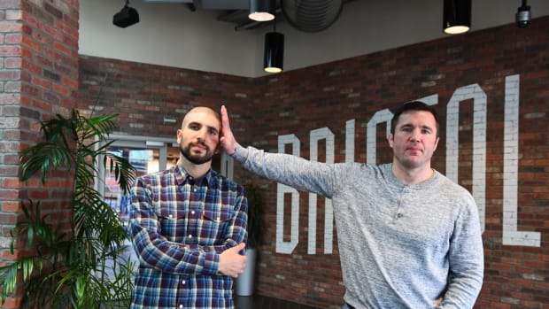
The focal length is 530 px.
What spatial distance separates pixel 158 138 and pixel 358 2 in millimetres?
3115

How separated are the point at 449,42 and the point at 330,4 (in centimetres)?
131

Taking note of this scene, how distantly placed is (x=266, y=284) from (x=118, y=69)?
3497mm

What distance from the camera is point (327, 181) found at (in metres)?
2.12

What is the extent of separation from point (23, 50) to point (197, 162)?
147cm

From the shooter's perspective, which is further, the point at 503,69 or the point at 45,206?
the point at 503,69

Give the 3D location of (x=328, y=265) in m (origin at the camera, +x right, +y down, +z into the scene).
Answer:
(0.67, 1.36, 6.58)

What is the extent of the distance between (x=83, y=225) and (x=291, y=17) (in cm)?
362

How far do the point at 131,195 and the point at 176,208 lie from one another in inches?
7.5

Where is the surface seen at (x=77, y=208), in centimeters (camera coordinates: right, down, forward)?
(-120, 33, 327)

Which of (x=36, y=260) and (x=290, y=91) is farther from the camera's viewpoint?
(x=290, y=91)

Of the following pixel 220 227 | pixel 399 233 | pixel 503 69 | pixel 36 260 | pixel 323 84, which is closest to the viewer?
pixel 399 233

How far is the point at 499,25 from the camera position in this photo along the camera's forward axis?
17.1 ft

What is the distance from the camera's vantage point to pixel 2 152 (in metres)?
2.90

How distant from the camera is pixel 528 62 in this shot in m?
4.97

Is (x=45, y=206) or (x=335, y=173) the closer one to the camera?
(x=335, y=173)

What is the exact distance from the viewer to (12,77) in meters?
2.91

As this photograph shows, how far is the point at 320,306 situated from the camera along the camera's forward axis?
6672mm

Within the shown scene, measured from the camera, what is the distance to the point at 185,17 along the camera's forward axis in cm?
737

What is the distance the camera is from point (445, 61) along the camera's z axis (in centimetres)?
563

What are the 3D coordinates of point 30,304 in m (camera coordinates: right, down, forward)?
(-1.36, 0.83, 2.98)

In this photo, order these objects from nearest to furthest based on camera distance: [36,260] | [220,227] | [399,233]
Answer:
[399,233]
[220,227]
[36,260]

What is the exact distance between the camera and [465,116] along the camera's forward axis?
541cm
